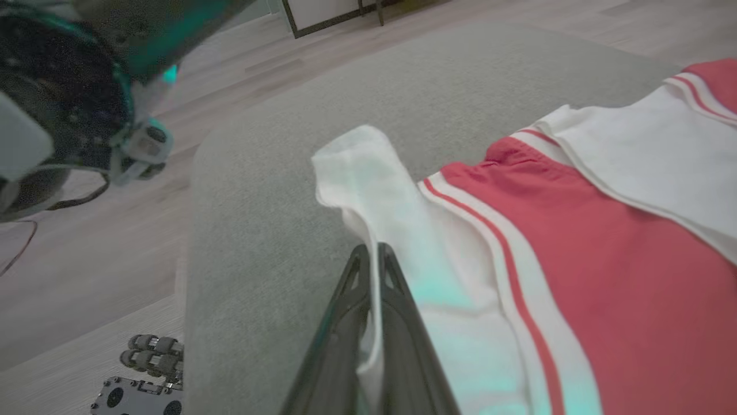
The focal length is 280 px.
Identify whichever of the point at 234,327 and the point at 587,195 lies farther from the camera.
point at 234,327
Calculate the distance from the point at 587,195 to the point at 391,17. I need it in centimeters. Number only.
212.0
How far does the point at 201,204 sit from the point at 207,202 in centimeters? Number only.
0.7
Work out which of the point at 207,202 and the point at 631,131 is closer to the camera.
point at 631,131
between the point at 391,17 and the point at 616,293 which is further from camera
point at 391,17
